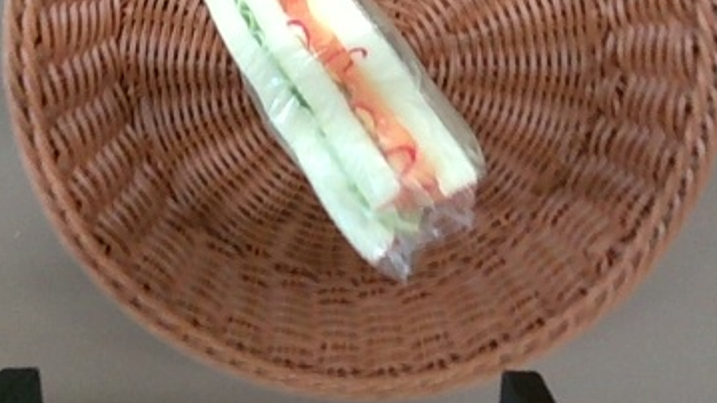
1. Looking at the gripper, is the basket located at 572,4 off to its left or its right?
right
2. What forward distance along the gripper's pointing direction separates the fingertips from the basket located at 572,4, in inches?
7.5 in
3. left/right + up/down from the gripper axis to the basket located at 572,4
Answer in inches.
right by 4.6 in, up by 3.1 in
